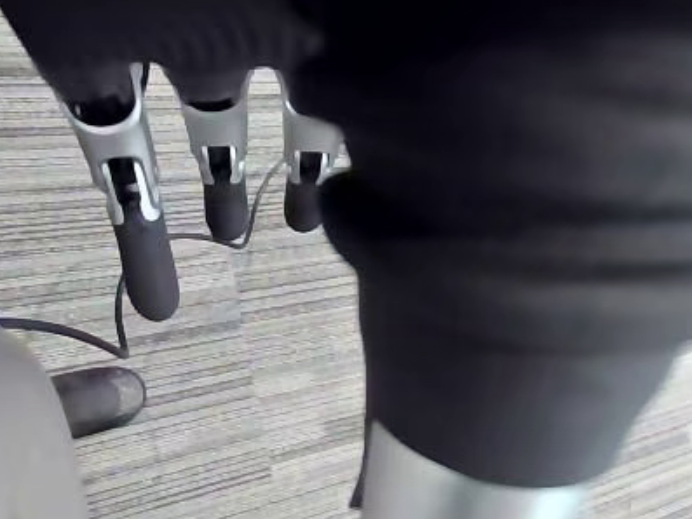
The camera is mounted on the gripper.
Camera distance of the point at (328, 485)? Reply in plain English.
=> About 0.639 meters.
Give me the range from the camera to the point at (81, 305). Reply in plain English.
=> Looks like 0.558 meters.
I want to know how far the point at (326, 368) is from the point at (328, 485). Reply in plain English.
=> approx 0.142 meters
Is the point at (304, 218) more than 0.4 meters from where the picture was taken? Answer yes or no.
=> no
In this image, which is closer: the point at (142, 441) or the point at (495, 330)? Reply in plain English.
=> The closer one is the point at (495, 330).
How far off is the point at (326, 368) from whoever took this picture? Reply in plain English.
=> The camera is 0.670 meters from the point at (326, 368).
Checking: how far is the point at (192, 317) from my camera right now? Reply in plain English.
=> Approximately 0.609 meters.
